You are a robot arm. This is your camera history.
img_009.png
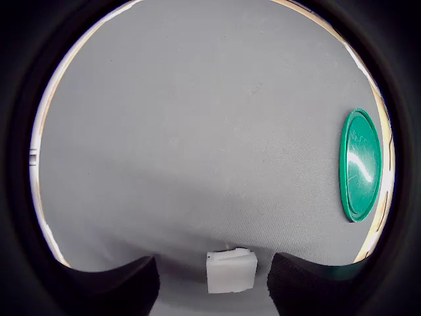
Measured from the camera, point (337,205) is 8.3 cm away.
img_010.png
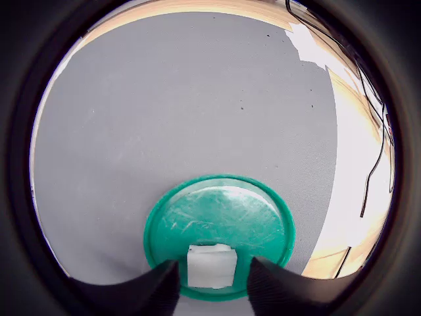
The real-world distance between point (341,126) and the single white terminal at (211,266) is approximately 12.6 cm.
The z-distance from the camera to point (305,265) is 9.2 cm.
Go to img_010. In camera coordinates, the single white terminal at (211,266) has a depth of 8.0 cm.
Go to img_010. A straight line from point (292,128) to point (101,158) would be 11.6 cm long.
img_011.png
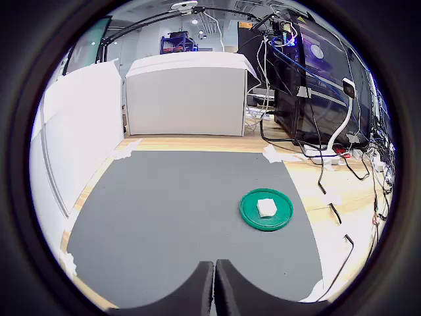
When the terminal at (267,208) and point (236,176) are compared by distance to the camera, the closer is the terminal at (267,208).
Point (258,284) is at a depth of 15.4 cm.
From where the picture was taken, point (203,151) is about 42.2 cm away.
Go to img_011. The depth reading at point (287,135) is 52.0 cm.
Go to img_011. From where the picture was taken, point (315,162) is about 38.3 cm away.
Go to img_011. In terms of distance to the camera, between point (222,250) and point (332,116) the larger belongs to point (332,116).
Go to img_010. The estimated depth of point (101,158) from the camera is 9.6 cm.
